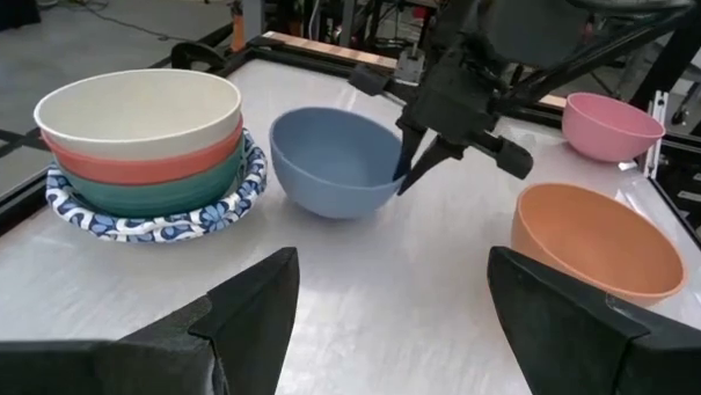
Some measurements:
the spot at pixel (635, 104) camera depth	0.689m
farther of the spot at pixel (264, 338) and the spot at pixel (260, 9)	The spot at pixel (260, 9)
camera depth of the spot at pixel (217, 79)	0.368m
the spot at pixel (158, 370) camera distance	0.046m
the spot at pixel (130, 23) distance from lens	3.035m
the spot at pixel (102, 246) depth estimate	0.346m
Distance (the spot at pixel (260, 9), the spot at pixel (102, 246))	2.094m
